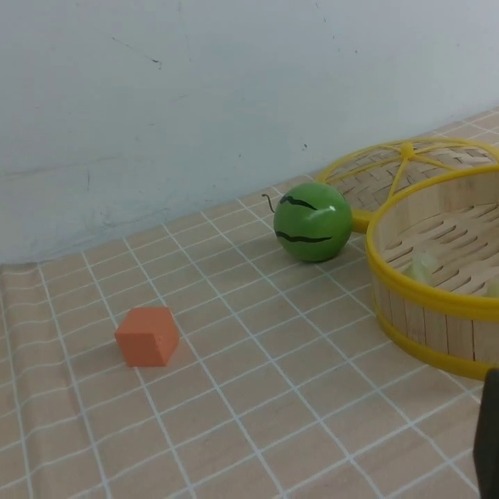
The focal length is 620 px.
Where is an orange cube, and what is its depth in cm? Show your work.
Location: (147, 335)
Edges: (115, 337), (178, 337)
Size in the image = 178 - 115 = 63 px
Physical size: about 5.2 cm
Distance from the camera = focal length * physical size / size in the image = 620 * 5.2 / 63 = 51.2 cm
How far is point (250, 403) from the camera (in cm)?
45.9
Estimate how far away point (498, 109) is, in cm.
87.6
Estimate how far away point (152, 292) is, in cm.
61.9
